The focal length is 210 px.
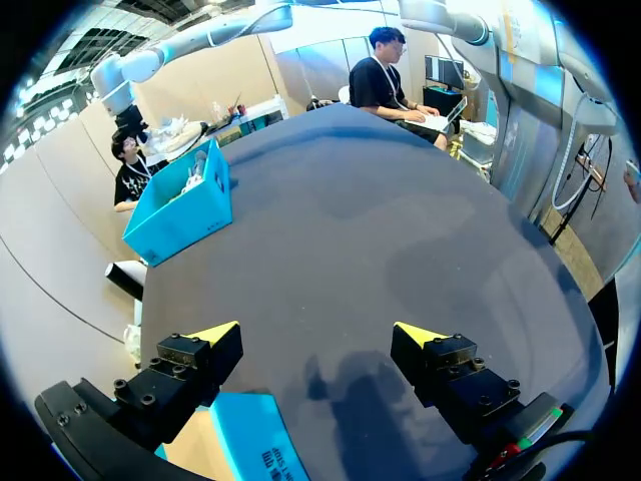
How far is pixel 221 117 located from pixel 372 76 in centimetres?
149.8

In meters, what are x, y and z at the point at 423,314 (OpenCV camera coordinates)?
(0.159, 0.104, 0.282)

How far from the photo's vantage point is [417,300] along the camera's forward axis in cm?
29.8

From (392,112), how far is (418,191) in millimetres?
928

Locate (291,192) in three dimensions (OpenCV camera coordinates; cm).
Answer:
(-6.7, -13.4, 52.5)

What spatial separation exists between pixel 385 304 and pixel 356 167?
1.237ft

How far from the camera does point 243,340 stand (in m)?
0.32

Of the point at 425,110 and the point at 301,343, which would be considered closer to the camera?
the point at 301,343

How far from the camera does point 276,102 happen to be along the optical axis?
1549mm

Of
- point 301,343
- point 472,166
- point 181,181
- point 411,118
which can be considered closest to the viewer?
point 301,343

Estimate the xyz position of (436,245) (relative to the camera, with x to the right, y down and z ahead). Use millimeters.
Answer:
(216, -1, 346)

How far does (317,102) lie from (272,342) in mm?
1894

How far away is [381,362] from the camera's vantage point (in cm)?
25.6

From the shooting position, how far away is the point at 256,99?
1.84 meters

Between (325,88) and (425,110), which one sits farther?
(325,88)

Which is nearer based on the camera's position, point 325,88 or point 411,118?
point 411,118

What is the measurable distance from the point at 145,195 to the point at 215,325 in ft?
1.84

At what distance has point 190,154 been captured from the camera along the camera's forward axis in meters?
0.64

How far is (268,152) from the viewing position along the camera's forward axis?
719 mm

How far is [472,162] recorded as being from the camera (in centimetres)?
126.3

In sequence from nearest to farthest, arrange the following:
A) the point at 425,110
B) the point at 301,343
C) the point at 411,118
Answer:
the point at 301,343, the point at 411,118, the point at 425,110

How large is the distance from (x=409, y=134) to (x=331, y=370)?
0.72 metres

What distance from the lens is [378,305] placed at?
1.016 feet
